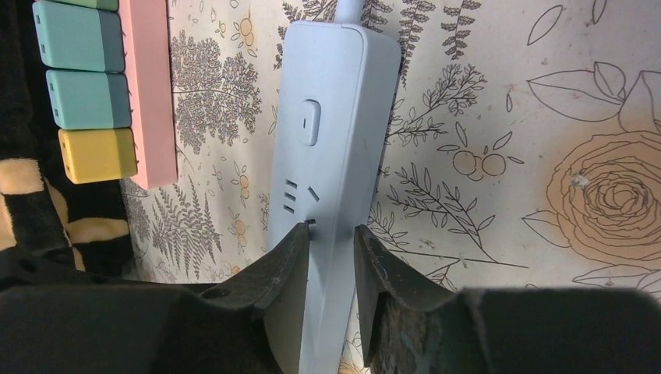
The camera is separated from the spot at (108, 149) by 0.262 metres.
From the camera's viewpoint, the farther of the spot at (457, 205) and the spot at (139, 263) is the spot at (139, 263).
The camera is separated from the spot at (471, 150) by 0.124 metres.
